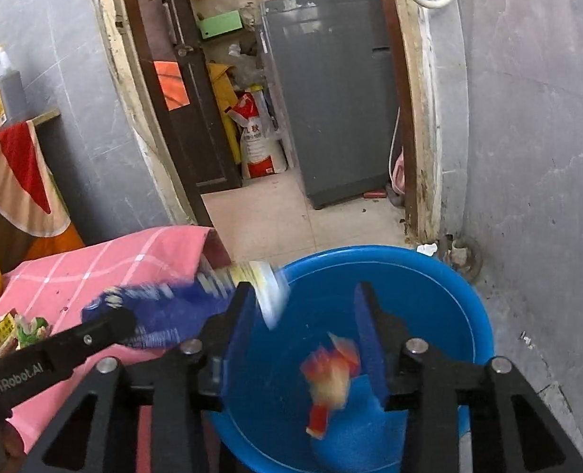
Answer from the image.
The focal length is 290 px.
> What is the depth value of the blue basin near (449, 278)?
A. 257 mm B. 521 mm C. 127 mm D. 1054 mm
A. 257 mm
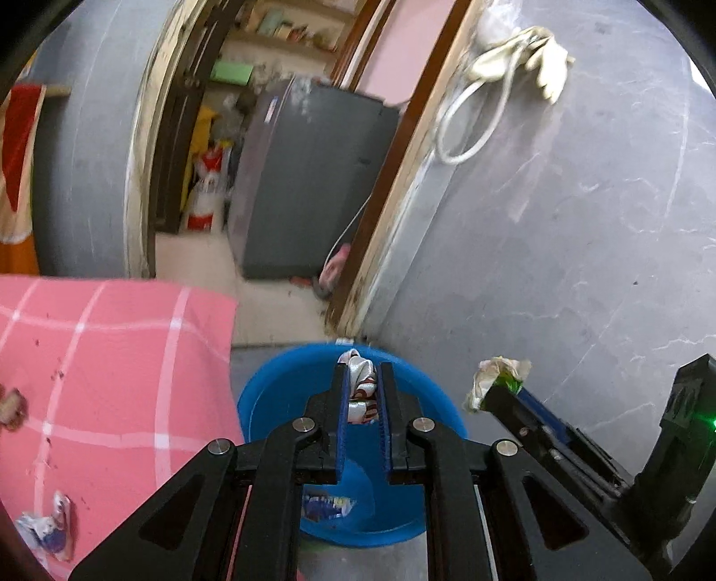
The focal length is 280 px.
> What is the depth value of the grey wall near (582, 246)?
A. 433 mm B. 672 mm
A. 433 mm
